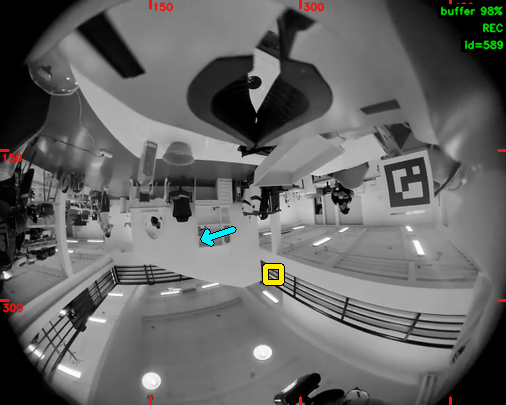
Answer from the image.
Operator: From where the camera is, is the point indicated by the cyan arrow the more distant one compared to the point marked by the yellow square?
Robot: no
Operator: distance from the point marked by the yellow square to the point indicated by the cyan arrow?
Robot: Best guess: 2.85 m.
